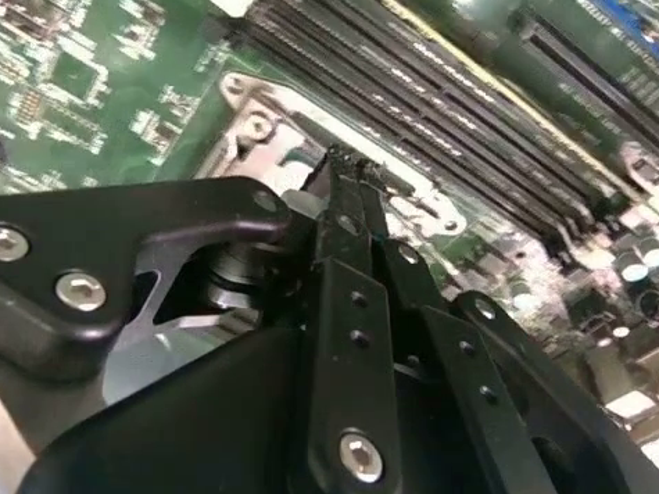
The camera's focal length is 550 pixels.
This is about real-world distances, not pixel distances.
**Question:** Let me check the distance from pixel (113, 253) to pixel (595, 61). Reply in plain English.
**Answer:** The direct distance between pixel (113, 253) and pixel (595, 61) works out to 153 mm.

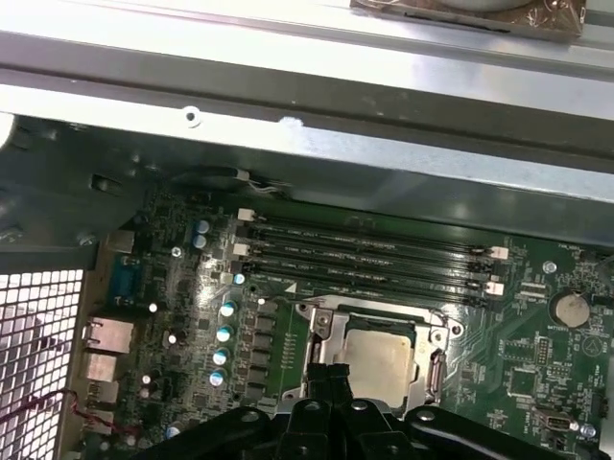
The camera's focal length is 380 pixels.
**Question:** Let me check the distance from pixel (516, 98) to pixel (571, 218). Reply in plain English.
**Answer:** The direct distance between pixel (516, 98) and pixel (571, 218) works out to 127 mm.

